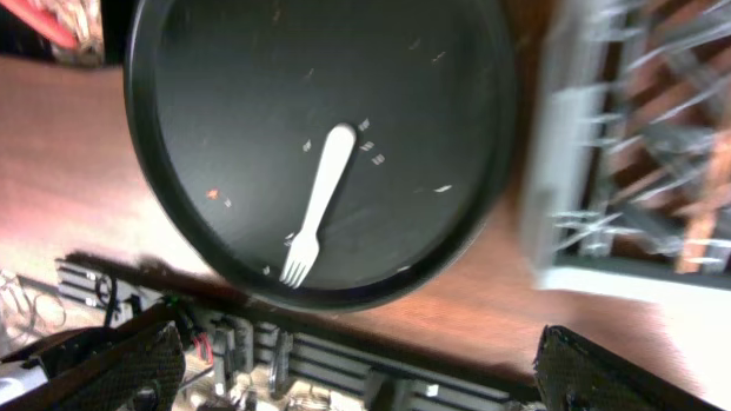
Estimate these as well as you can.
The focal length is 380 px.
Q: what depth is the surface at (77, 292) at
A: ~0.485 meters
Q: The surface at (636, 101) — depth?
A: ~0.256 meters
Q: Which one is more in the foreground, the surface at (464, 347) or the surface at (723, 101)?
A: the surface at (723, 101)
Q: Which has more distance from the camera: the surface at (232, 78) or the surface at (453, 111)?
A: the surface at (232, 78)
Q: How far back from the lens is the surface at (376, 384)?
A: ~0.357 meters
